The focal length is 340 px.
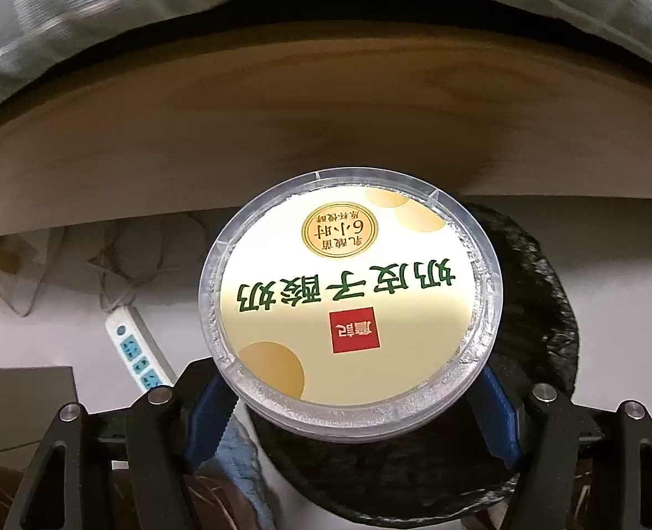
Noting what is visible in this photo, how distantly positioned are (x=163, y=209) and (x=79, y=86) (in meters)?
0.16

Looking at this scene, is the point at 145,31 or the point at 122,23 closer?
the point at 122,23

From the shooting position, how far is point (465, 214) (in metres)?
0.10

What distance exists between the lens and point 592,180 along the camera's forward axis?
0.23 metres

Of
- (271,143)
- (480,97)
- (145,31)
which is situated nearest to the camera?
(145,31)

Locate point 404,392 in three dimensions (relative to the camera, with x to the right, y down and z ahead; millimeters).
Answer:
(18, 30, 74)

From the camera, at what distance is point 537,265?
24.9 cm

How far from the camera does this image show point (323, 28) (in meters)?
0.10

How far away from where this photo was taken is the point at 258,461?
0.44m

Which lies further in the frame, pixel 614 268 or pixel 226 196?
pixel 614 268

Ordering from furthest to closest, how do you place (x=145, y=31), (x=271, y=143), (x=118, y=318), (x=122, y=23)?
(x=118, y=318) → (x=271, y=143) → (x=145, y=31) → (x=122, y=23)

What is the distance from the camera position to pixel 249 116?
152 millimetres

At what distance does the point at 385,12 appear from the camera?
101 millimetres

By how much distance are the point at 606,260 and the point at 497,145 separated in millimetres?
547

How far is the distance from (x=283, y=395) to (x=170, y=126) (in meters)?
0.14

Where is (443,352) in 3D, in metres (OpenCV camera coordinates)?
(0.029, 0.022, 0.078)

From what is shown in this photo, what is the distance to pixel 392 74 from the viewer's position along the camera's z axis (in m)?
0.13

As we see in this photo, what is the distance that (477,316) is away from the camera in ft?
0.27

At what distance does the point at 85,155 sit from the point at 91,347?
489 millimetres

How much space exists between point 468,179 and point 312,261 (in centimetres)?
18.7

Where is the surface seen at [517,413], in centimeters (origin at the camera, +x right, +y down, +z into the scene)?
(4.4, 3.6, 6.6)

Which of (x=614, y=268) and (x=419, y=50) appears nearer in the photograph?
(x=419, y=50)

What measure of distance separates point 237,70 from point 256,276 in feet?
0.29
